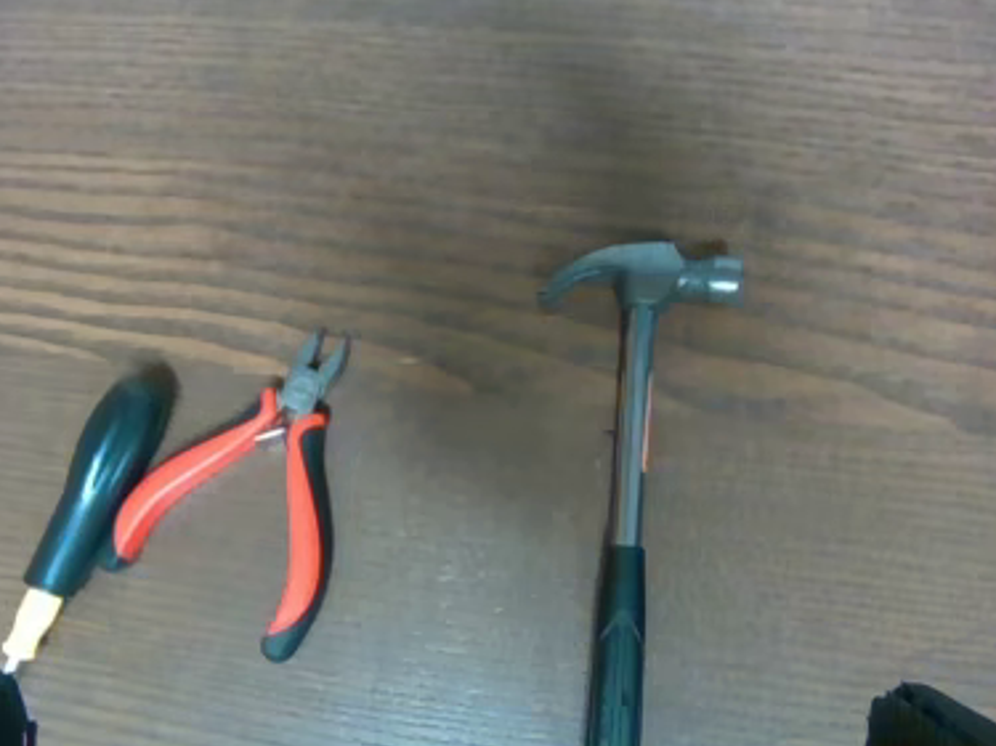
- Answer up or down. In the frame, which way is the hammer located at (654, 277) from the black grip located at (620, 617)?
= up
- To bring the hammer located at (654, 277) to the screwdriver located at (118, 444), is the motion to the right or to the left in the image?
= left
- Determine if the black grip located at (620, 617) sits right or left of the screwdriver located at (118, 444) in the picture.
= right
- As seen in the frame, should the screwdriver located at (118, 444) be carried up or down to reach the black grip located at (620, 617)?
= down
